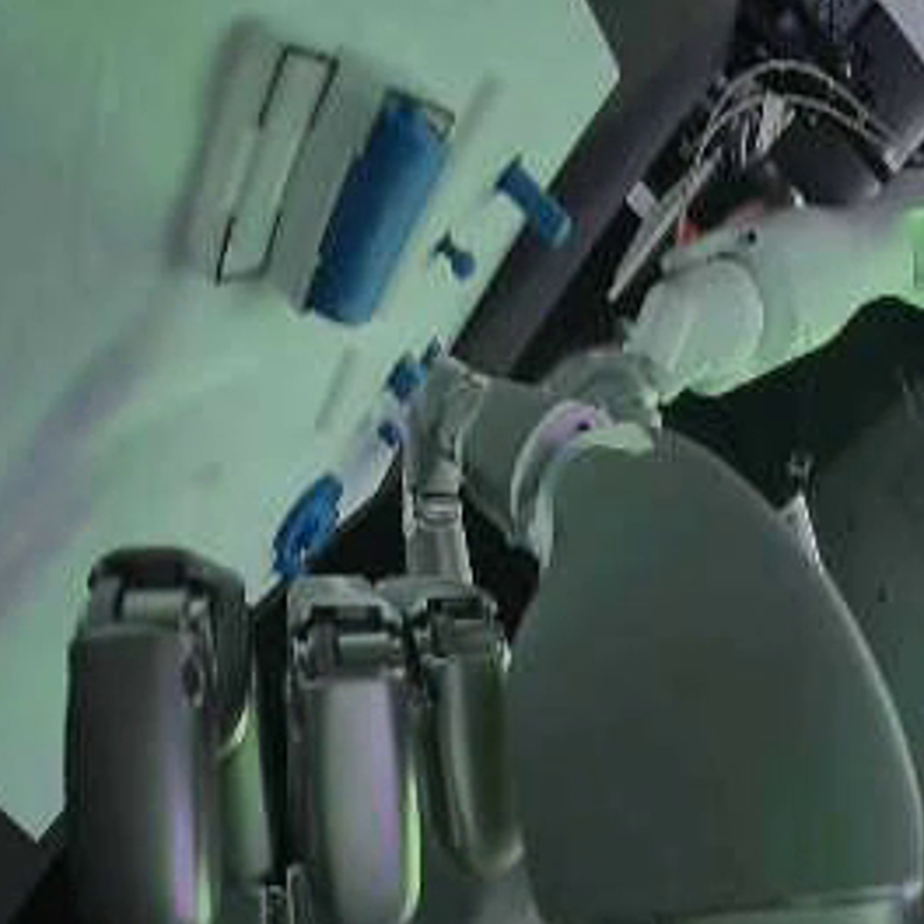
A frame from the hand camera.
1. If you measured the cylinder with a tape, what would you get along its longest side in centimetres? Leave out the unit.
6.3
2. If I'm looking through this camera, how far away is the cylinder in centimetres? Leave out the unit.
12.7
